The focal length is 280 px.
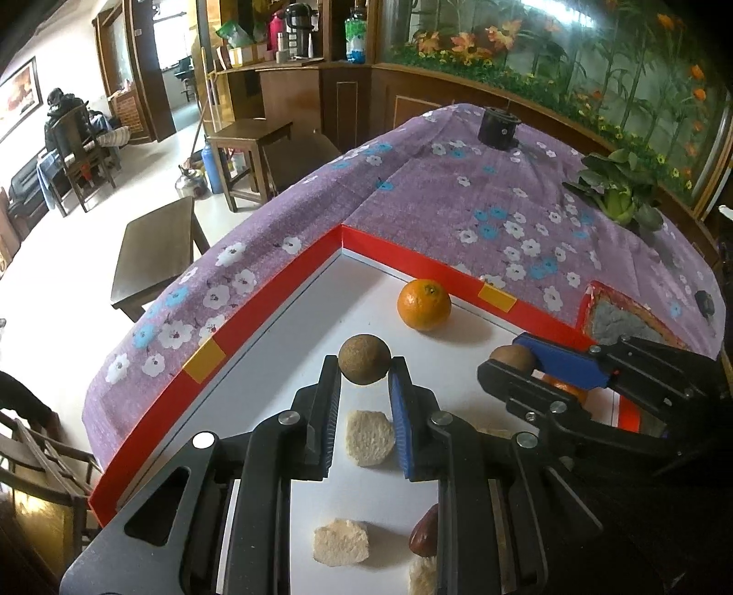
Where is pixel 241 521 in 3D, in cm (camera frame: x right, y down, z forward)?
(-2.5, 4.6, 4.1)

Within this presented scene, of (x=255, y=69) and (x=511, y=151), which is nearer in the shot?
(x=511, y=151)

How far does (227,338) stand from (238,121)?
158.1 centimetres

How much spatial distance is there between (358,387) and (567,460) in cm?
11.5

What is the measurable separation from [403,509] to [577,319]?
0.673 ft

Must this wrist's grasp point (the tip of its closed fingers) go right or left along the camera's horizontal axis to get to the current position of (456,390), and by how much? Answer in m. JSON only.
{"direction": "right", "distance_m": 0.055}

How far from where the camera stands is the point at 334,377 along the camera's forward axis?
0.337ft

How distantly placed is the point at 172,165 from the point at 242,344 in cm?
260.4

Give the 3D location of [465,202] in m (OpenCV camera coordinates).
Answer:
(0.111, -0.104, 0.279)

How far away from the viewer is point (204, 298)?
0.608 feet

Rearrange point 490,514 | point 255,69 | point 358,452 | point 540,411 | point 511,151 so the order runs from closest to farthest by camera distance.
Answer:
point 490,514 → point 540,411 → point 358,452 → point 511,151 → point 255,69

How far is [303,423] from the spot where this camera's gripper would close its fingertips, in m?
0.06

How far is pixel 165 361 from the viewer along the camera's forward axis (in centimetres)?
15.6

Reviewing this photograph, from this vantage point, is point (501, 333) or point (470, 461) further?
point (501, 333)

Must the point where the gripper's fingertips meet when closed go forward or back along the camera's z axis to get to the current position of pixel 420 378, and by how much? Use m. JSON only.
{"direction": "forward", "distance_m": 0.028}

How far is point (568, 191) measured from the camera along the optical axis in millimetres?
330

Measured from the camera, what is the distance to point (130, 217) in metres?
1.45

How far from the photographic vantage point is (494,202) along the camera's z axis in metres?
0.28

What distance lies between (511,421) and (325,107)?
1479mm

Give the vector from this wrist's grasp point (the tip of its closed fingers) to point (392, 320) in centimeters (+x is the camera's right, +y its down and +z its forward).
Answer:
(1.9, -2.1, 5.2)

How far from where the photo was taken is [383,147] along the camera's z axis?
324mm

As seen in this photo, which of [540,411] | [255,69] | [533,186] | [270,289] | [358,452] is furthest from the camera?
[255,69]

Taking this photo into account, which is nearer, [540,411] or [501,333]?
[540,411]

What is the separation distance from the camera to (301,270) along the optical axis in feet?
0.62

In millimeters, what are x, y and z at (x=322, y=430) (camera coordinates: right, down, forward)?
(-12, 39, 76)

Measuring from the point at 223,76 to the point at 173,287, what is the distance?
1908mm

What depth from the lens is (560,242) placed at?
0.25 metres
